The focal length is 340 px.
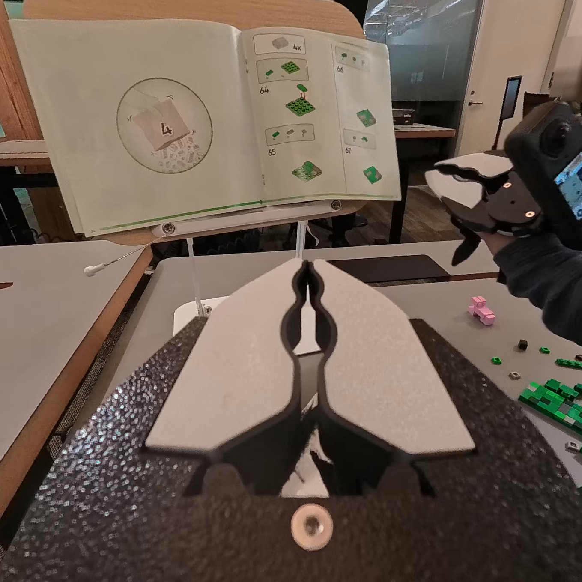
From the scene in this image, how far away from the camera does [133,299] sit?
578 millimetres

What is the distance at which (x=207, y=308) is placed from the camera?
0.483 metres

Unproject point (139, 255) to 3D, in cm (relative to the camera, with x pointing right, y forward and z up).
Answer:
(-24.9, 59.0, 6.0)

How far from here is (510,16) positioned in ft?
11.002

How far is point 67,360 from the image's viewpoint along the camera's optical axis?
35.8 centimetres

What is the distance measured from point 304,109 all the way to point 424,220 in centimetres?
292.5

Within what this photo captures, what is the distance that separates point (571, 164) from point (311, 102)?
255 millimetres

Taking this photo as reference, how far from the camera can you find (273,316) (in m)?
0.097

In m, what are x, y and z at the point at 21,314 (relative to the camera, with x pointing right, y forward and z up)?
(-0.327, 0.441, -0.028)

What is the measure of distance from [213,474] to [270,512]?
0.013 m

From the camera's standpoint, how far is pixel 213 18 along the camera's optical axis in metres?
0.341

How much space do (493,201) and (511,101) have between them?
10.720 feet

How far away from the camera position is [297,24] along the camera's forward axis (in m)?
0.369

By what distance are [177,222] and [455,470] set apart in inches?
13.24

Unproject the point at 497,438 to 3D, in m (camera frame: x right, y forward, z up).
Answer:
(0.040, 0.064, -0.028)

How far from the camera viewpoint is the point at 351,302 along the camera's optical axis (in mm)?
101

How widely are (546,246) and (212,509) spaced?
1.146 feet

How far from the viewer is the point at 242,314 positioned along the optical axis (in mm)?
98
